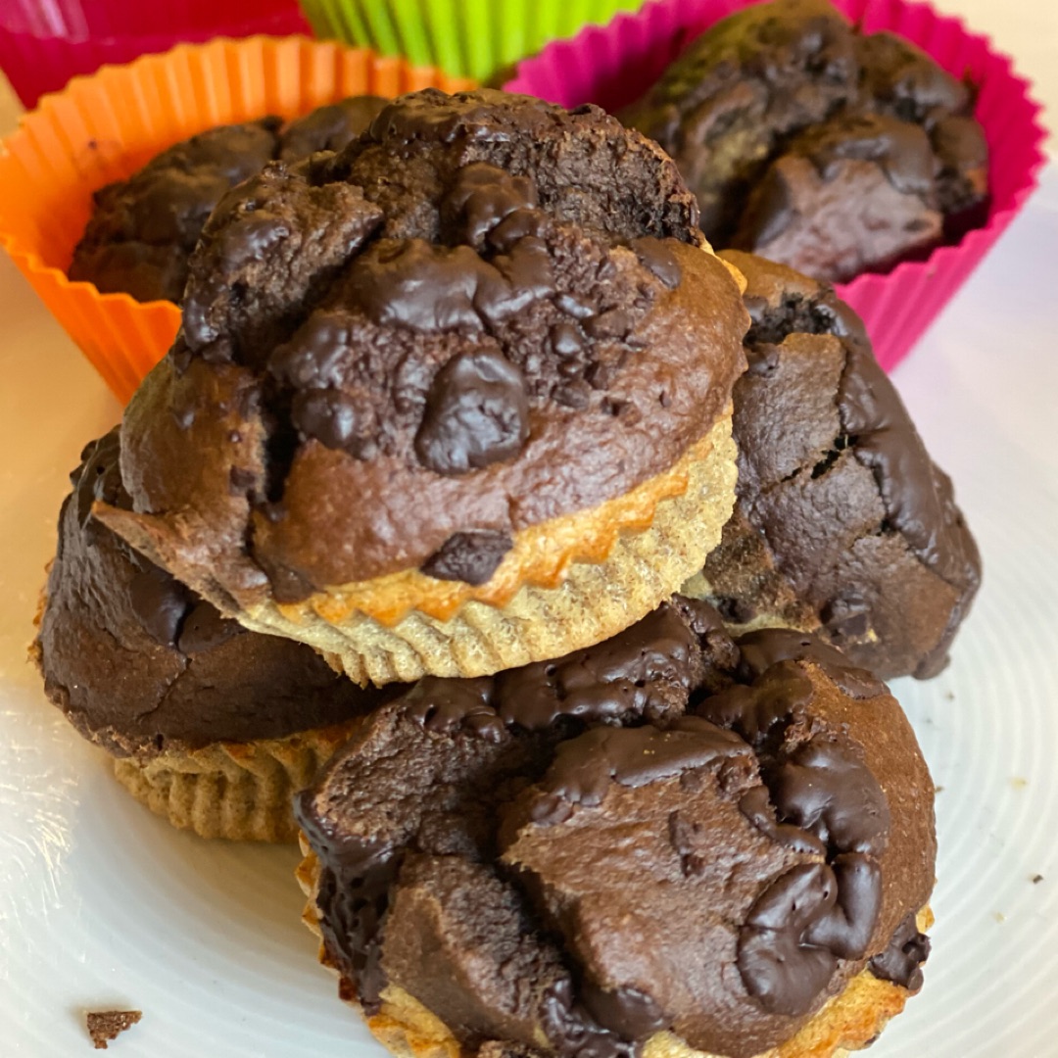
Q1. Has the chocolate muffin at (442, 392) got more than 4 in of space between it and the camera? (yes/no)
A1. yes

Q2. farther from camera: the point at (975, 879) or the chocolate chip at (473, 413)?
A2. the point at (975, 879)

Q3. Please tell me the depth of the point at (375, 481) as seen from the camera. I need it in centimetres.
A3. approximately 18.9 cm

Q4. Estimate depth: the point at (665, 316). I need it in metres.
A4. approximately 0.202 m

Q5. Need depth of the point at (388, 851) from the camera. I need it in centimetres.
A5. approximately 20.0 cm

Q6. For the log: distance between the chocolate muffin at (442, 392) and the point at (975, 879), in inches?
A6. approximately 4.6 in

